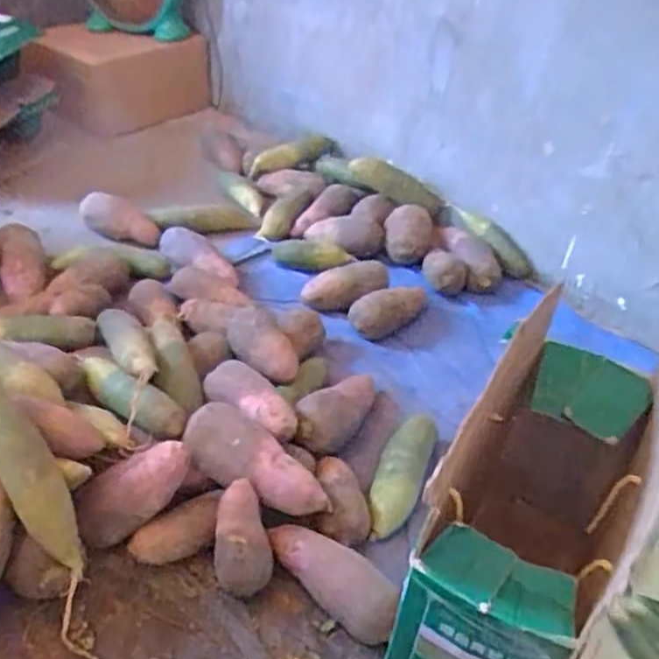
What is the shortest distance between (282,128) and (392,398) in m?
0.783

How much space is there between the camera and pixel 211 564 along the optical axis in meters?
0.808

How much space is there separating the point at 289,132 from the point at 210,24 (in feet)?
0.907

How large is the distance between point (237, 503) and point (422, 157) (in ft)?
2.927

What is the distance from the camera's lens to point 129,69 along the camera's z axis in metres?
1.656

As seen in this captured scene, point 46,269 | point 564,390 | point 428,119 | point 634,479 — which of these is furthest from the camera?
point 428,119

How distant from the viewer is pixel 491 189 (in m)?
1.384

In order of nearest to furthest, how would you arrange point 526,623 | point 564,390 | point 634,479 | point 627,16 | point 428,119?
point 526,623, point 634,479, point 564,390, point 627,16, point 428,119

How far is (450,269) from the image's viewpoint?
125.7cm

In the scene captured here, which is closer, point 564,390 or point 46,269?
point 564,390

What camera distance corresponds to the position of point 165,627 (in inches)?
29.87

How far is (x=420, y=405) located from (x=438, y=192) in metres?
0.504

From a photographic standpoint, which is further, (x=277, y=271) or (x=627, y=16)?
(x=277, y=271)

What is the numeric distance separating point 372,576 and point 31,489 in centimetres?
36.9

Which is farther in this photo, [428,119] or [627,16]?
[428,119]

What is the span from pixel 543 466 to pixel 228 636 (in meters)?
0.411

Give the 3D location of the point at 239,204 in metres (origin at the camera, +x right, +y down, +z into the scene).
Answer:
(-0.181, -0.251, 1.418)

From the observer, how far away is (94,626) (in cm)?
75.1

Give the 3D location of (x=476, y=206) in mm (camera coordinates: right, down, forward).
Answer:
(297, -247, 1432)

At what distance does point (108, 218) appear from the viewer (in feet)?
4.202

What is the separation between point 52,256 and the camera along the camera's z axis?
120.3cm

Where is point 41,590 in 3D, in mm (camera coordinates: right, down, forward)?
(-300, 272, 724)

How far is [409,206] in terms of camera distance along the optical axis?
1354mm
